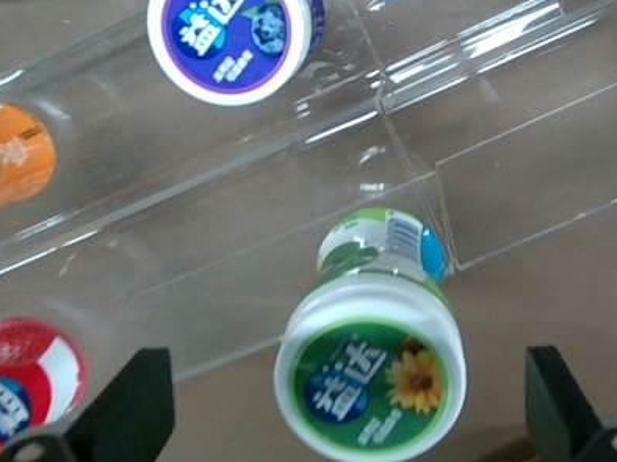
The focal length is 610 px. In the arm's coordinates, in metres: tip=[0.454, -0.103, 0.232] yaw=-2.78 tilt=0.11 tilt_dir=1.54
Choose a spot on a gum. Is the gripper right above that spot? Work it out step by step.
Gum: pixel (371, 368)
Going straight down, the gripper lands at: (358, 331)
Offset right in the picture ≈ 0.003 m
Offset up in the picture ≈ -0.012 m
Picture right, in the arm's axes = (cos(yaw), sin(yaw)) = (cos(-2.78), sin(-2.78)) = (-0.935, -0.354)
Picture up, in the arm's axes = (-sin(yaw), cos(yaw)) = (0.354, -0.935)
Move = offset right × picture right + offset up × picture up = 0.003 × (-0.935, -0.354) + (-0.012) × (0.354, -0.935) = (-0.007, 0.010) m
Goal = tip + move = (0.454, -0.103) + (-0.007, 0.010) = (0.447, -0.093) m
Distance to move = √((-0.007)² + 0.010²) = 0.012 m
Lined up (within 0.02 m)? 0.012 < 0.02, so yes
